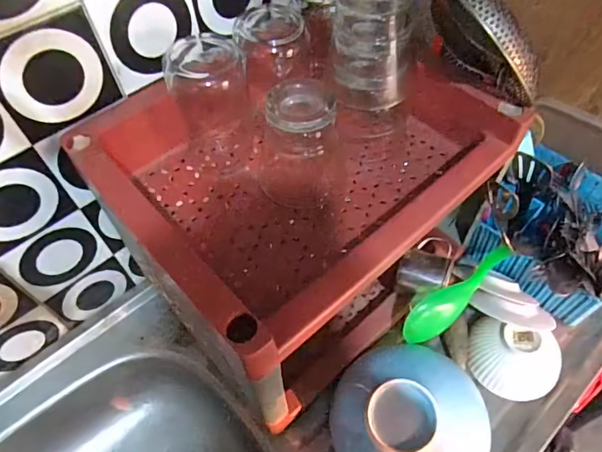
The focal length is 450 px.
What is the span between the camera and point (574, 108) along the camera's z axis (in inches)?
20.30

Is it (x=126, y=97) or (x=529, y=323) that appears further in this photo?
(x=529, y=323)

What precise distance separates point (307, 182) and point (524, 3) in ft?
1.04

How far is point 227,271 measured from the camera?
0.41m

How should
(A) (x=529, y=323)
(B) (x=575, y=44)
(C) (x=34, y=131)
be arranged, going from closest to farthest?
1. (C) (x=34, y=131)
2. (B) (x=575, y=44)
3. (A) (x=529, y=323)

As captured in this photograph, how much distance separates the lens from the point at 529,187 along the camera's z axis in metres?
0.52

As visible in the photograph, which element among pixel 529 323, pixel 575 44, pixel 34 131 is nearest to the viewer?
pixel 34 131

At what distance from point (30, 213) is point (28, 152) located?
0.07 metres

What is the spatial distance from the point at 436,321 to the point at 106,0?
1.555 feet

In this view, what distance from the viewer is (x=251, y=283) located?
0.40 m

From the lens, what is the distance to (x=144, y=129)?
46.4 cm

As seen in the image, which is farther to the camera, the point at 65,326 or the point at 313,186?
the point at 65,326

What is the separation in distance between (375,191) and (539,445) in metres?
0.35

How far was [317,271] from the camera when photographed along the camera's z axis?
40.8cm

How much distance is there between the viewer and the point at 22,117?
0.40 meters

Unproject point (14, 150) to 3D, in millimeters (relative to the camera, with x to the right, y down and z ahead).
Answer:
(-262, -69, 409)

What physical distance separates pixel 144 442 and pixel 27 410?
0.16 m

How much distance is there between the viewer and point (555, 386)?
0.54 meters

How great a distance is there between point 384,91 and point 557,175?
0.815 ft

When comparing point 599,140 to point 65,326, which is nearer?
point 599,140

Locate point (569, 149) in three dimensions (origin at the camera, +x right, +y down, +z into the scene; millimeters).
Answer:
(331, -94, 551)

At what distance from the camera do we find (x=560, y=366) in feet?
1.77

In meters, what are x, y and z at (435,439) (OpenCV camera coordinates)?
(0.131, 0.207, 0.437)
